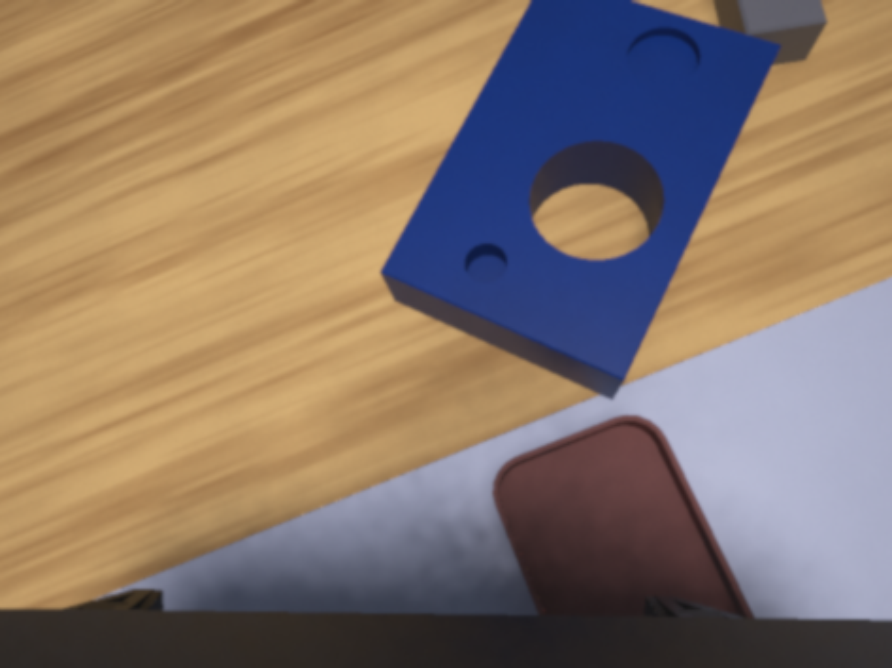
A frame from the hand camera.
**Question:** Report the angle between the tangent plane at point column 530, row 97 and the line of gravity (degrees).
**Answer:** 90

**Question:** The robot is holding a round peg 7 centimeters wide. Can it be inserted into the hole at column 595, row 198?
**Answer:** nope

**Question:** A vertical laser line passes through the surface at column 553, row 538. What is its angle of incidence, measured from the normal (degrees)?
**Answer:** 0

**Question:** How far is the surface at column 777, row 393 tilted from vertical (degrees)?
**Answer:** 90

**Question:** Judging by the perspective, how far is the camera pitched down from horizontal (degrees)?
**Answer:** 71

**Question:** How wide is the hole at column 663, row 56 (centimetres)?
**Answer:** 2

